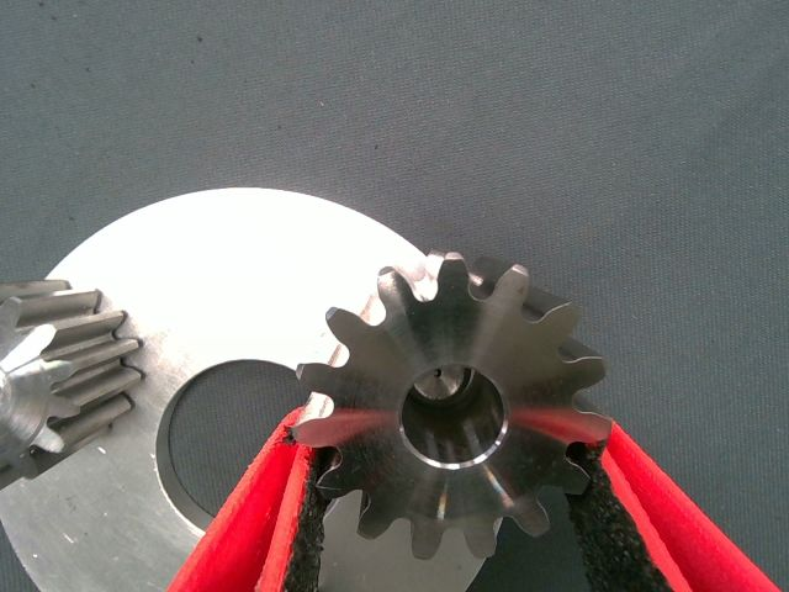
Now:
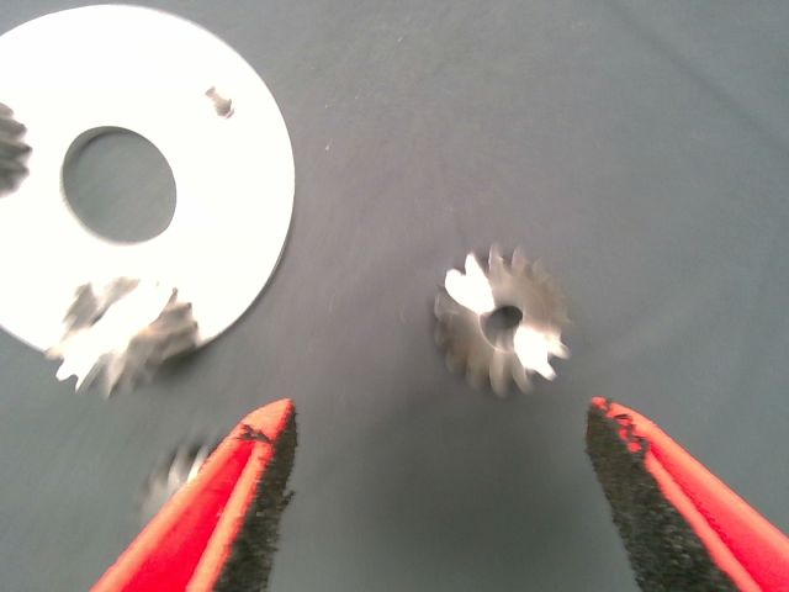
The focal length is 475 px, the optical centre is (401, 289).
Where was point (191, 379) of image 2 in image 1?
out of view
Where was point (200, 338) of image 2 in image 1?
out of view
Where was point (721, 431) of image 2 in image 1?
out of view
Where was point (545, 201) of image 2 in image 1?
out of view
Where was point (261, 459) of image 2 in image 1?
on the gripper
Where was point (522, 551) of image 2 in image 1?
out of view
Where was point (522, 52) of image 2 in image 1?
out of view
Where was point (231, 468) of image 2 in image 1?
on the gripper
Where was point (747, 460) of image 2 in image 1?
out of view
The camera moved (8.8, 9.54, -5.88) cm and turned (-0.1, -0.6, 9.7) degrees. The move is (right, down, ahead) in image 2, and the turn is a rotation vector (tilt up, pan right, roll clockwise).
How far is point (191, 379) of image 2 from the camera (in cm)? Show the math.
Same point in image 1: out of view, so can't triangulate
Estimated depth ~ 19.5 cm
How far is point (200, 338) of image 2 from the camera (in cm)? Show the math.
Same point in image 1: out of view, so can't triangulate
Estimated depth ~ 18.9 cm
